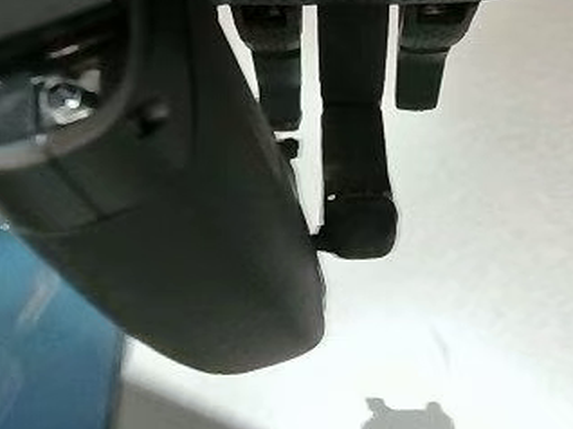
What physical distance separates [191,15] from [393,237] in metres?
0.077

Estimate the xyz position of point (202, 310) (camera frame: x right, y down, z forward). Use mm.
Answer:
(-12, 14, 79)

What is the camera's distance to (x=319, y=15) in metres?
0.124

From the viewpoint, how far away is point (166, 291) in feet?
0.242

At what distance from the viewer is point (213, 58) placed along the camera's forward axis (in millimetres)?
63

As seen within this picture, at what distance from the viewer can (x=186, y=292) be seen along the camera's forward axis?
0.246 feet

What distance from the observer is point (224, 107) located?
2.54 inches

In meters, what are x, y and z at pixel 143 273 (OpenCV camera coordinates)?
(-0.018, 0.008, 0.070)

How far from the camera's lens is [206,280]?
0.074 metres

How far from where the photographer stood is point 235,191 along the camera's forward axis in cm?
6.9

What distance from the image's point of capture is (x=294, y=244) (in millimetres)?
85

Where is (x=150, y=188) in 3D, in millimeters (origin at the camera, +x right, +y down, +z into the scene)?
(-15, -3, 60)

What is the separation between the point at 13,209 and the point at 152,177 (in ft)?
0.050

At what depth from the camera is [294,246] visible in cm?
8.6
